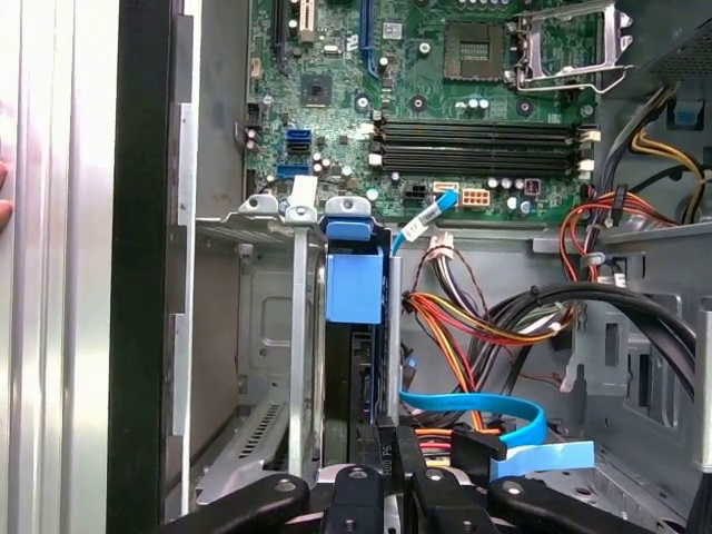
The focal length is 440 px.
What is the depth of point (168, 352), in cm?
15.5
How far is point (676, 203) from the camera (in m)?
0.314
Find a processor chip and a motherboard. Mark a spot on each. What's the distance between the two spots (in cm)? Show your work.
Processor chip: at (473, 45), depth ≈ 30.4 cm
Motherboard: at (392, 100), depth ≈ 30.5 cm
Gap in the image plane ≈ 6.9 cm
Depth gap = 30.5 - 30.4 = 0.1 cm
Total distance = √(gap in the image plane² + depth gap²) = √(6.9² + 0.1²) = 6.9 cm
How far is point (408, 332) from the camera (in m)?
0.320
